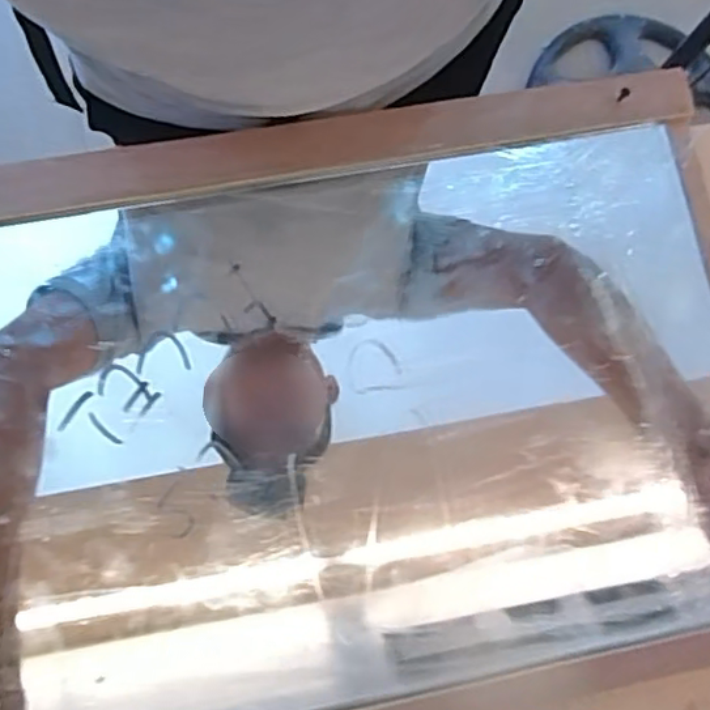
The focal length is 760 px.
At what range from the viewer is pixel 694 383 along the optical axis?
1.691 ft

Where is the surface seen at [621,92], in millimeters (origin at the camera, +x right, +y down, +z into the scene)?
(190, -189, 536)

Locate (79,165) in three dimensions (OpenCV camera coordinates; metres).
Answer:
(-0.188, -0.130, 0.505)

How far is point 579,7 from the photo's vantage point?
4.779 feet

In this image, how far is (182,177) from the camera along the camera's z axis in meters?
0.50

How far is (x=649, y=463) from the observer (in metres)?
0.50

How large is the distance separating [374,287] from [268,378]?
0.09 metres

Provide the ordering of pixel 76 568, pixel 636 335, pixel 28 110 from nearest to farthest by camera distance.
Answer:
pixel 76 568, pixel 636 335, pixel 28 110

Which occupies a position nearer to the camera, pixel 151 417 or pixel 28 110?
pixel 151 417

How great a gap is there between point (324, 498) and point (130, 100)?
0.30 m

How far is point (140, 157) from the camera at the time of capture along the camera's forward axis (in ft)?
1.66

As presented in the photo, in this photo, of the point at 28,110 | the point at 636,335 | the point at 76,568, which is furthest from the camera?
the point at 28,110

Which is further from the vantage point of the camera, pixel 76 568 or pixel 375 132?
pixel 375 132

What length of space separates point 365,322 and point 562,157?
186 millimetres

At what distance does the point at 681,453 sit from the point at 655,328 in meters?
0.08

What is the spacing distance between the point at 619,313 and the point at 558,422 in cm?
8.9

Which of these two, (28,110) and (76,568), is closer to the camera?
(76,568)

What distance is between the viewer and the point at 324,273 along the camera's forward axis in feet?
1.68

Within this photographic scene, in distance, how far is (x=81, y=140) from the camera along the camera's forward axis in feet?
4.29

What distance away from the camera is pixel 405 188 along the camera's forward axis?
52.9 centimetres

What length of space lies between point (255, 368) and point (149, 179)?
14.7cm

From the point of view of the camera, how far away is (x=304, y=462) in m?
0.49

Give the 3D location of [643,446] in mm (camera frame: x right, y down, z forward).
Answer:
(190, 58, 506)
